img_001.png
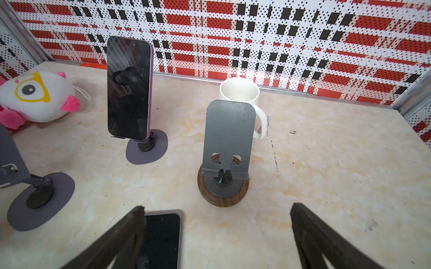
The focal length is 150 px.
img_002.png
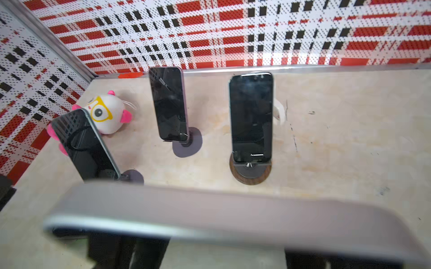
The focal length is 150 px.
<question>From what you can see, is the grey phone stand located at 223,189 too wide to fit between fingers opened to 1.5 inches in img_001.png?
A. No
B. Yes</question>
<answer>B</answer>
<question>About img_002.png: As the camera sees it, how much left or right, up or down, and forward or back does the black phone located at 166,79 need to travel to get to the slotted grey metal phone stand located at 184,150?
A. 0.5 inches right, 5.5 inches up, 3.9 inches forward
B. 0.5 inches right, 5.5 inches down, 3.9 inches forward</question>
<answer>B</answer>
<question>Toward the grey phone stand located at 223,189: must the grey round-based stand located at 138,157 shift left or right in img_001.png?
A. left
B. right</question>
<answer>B</answer>
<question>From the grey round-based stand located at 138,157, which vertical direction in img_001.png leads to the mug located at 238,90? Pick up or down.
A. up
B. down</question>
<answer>A</answer>
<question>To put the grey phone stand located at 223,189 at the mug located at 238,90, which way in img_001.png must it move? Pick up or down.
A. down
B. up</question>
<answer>B</answer>
